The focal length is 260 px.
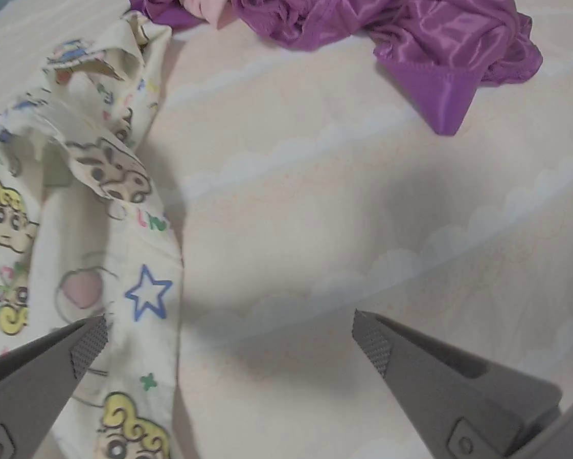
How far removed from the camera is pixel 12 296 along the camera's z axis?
4.02 inches

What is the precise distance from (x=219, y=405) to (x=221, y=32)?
0.831 feet

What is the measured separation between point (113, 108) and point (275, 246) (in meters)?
0.155

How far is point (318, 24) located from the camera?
15.6 cm

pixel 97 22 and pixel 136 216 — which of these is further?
pixel 97 22

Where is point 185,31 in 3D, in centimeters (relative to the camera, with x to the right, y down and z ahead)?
(-8.2, -17.5, 18.2)

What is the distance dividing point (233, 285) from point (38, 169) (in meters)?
0.116

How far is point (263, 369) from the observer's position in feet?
0.368

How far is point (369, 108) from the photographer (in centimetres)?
14.7

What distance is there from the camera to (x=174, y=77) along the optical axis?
6.48 inches

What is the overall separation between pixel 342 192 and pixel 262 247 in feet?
0.157

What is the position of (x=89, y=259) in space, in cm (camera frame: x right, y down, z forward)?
(-10.4, 2.0, 11.8)

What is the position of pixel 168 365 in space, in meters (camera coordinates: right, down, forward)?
(-0.052, 0.067, 0.112)

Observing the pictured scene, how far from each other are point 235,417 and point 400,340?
7.9 cm

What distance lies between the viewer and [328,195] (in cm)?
13.4

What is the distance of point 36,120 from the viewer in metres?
0.074

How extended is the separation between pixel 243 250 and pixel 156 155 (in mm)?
82

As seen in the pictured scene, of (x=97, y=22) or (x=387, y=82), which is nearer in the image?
(x=387, y=82)

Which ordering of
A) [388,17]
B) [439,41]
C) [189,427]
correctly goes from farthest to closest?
1. [388,17]
2. [439,41]
3. [189,427]

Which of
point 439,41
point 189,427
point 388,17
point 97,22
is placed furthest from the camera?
point 97,22

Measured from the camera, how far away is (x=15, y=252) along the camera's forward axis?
0.334 feet

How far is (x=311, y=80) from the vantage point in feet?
0.509
